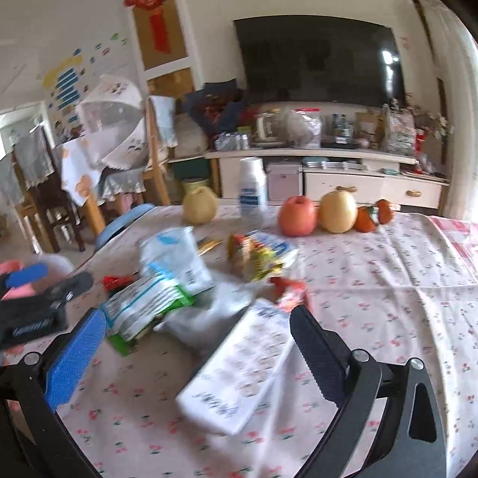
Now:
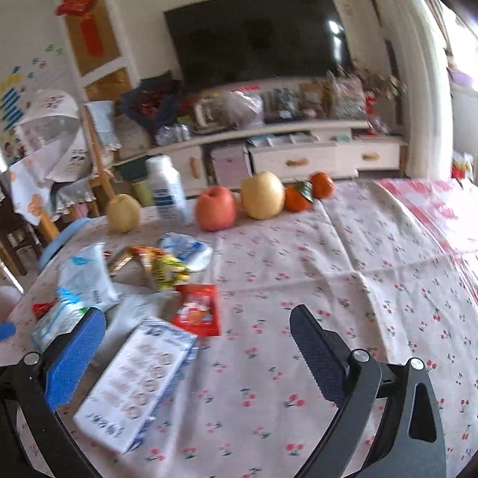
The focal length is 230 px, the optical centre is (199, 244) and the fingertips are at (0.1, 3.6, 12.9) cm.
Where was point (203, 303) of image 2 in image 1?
[298, 295]
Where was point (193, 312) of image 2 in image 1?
[290, 303]
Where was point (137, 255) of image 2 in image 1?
[236, 244]
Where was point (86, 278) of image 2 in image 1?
[177, 258]
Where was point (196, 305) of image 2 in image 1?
[292, 296]
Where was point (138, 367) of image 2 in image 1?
[253, 346]
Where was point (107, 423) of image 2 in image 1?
[220, 402]
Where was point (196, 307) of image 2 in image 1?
[292, 299]
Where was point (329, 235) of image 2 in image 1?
[392, 255]
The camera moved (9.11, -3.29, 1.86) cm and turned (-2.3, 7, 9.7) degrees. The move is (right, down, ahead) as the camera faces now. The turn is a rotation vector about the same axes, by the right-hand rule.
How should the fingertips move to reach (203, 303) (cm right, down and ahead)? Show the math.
Same point in image 1: (298, 295)
Lens distortion: too large to triangulate
Depth ≈ 25.2 cm
Right of the camera = (x - centre x) * depth / focal length = (203 - 199) * 25.2 / 230 = 0.4 cm
Down from the camera = (y - centre y) * depth / focal length = (303 - 244) * 25.2 / 230 = 6.5 cm
From the fingertips = (right, down, depth) - fingertips = (0.4, 6.5, 25.2) - (0.1, 3.6, 12.9) = (0.3, 2.9, 12.3) cm
Is that point where the fingertips would close? no
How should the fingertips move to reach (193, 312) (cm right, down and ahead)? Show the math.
Same point in image 1: (290, 303)
Lens distortion: too large to triangulate
Depth ≈ 24.4 cm
Right of the camera ≈ -0.6 cm
Down from the camera ≈ 7.4 cm
From the fingertips = (right, down, depth) - fingertips = (-0.6, 7.4, 24.4) - (0.1, 3.6, 12.9) = (-0.7, 3.8, 11.5) cm
Is that point where the fingertips would close? no
